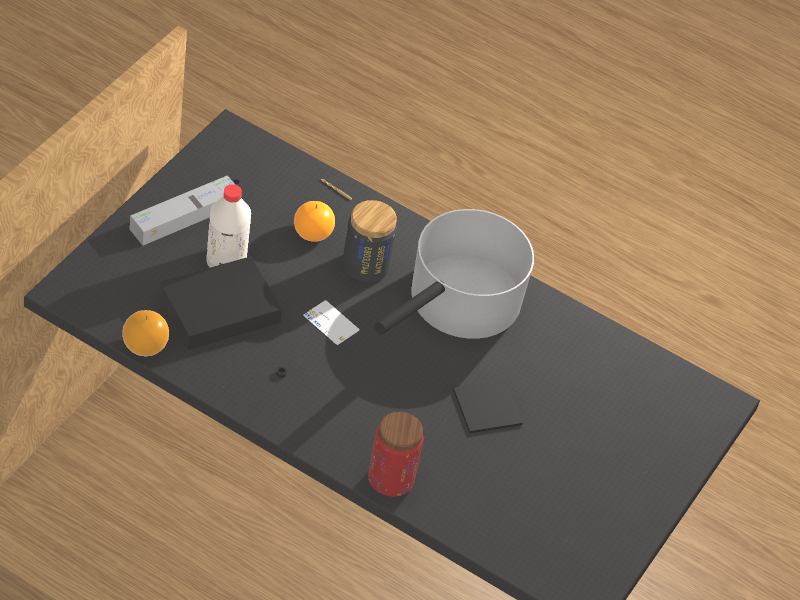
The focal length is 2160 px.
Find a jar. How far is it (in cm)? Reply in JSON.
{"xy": [396, 454], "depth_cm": 336.9}
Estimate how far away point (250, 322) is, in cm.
362.8
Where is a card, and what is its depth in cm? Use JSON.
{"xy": [331, 322], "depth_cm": 368.2}
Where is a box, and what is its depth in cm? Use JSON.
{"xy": [177, 212], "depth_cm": 375.6}
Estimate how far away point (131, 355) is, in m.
3.582
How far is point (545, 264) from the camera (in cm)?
477.2
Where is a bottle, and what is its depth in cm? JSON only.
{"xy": [228, 228], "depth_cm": 363.7}
